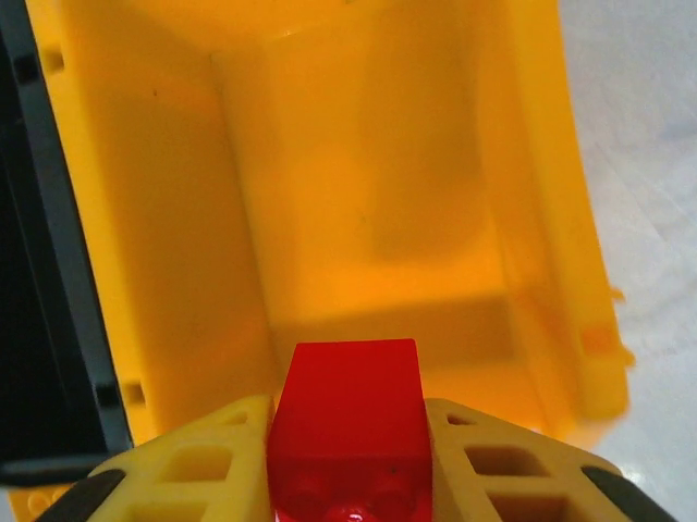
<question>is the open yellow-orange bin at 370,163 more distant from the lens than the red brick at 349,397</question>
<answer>Yes</answer>
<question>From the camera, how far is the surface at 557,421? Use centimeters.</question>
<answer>About 11.7cm</answer>
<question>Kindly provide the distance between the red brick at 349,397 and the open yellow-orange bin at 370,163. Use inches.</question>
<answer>About 4.2in</answer>
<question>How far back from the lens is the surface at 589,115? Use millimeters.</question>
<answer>About 150mm</answer>
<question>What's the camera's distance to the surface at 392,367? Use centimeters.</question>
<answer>About 9.4cm</answer>
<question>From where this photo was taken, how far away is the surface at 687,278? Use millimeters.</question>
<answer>About 150mm</answer>
